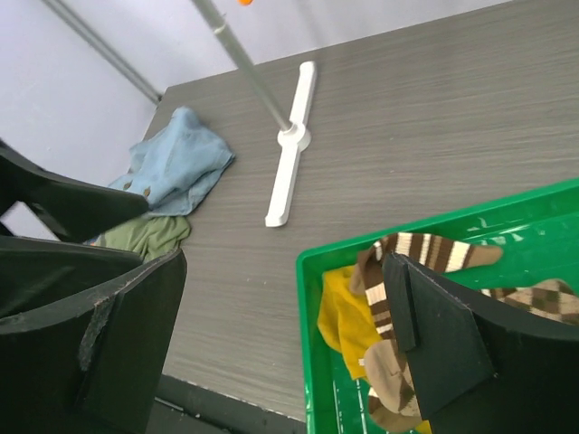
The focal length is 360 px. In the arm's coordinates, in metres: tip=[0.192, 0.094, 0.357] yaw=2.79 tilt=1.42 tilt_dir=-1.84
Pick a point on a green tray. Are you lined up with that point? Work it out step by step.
Green tray: at (534, 225)
Where the gripper would land if lowered straight down: (425, 363)
Offset right in the picture: about 0.155 m
Offset up in the picture: about 0.147 m
Picture right, in the arm's axes = (cos(yaw), sin(yaw)) = (cos(2.79), sin(2.79)) = (-0.939, 0.344)
Picture up, in the arm's axes = (-sin(yaw), cos(yaw)) = (-0.344, -0.939)
Move = offset right * picture right + offset up * picture up = 0.155 * (-0.939, 0.344) + 0.147 * (-0.344, -0.939) = (-0.196, -0.085) m
Goal = tip + move = (0.192, 0.094) + (-0.196, -0.085) = (-0.004, 0.009) m
Length of the move = sqrt((-0.196)^2 + (-0.085)^2) = 0.214 m
Lined up (within 0.02 m)? 0.214 >= 0.02, so no
